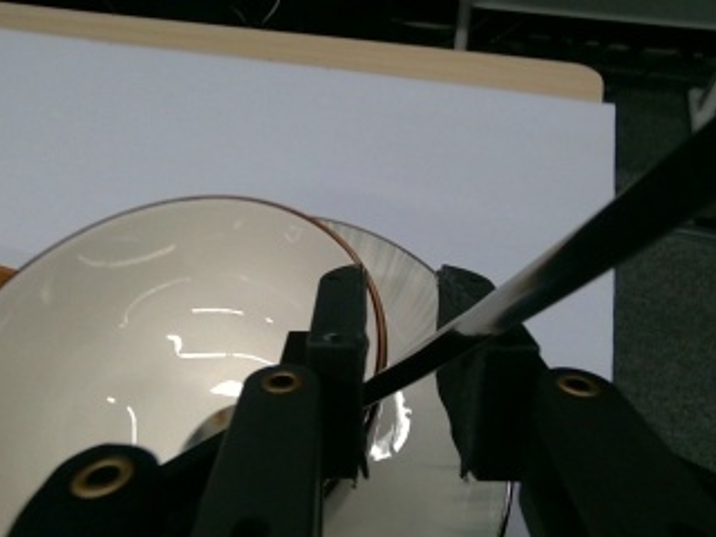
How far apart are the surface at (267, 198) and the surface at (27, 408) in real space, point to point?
16.1 centimetres

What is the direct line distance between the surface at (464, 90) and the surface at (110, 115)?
24.3 centimetres

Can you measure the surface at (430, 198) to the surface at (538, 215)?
5.5 centimetres

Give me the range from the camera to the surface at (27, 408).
13.1 centimetres

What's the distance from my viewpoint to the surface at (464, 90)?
33.2 centimetres

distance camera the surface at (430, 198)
26.0 centimetres

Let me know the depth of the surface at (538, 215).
24.8 centimetres

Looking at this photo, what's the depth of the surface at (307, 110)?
32.2 centimetres

